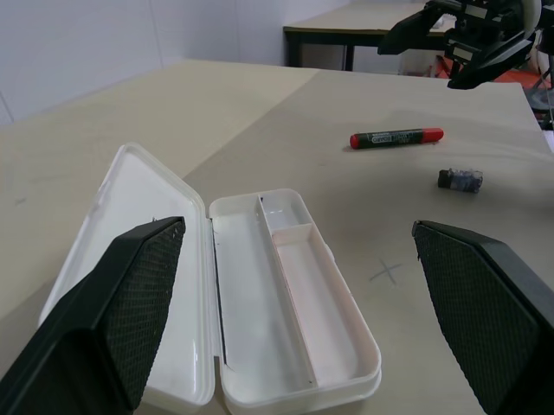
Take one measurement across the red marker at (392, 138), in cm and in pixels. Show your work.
True size ≈ 12.9 cm
Opposite edges: (349, 142), (443, 135)
Apparent size = √((443 - 349)² + (142 - 135)²) = 94 px
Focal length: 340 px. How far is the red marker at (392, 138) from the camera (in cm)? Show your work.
Depth = focal length × true size / apparent size = 340 × 12.9 / 94 = 46.7 cm
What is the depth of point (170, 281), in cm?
9.0
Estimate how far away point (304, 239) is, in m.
0.297
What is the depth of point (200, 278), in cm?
24.8
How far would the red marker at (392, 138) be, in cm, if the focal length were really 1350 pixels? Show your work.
Depth = focal length × true size / apparent size = 1350 × 12.9 / 94 = 185.3 cm
